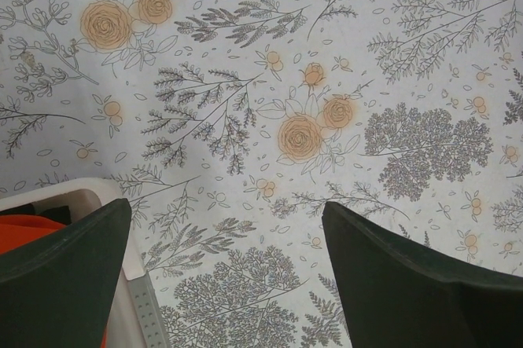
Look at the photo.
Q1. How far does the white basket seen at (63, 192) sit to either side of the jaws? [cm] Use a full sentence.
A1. Relative to the jaws, the side-to-side position of the white basket seen at (63, 192) is 9.3 cm left.

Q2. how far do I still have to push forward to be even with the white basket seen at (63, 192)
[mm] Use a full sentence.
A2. Projected onto the approach axis, the distance from the fingertips to the white basket seen at (63, 192) comes to 26 mm.

